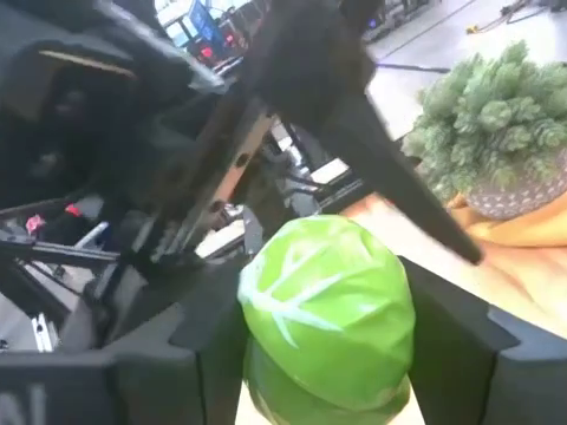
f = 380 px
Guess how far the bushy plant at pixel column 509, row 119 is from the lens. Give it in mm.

About 275 mm from the camera.

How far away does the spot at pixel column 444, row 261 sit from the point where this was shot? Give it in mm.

It's about 364 mm away.

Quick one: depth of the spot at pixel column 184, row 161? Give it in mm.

It's about 129 mm away.

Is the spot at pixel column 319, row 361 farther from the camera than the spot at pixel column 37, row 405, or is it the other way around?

The spot at pixel column 319, row 361.

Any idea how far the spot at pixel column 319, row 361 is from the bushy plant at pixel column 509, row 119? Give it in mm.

Straight line: 271 mm.

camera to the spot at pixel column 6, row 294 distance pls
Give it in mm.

Somewhere near 536 mm.

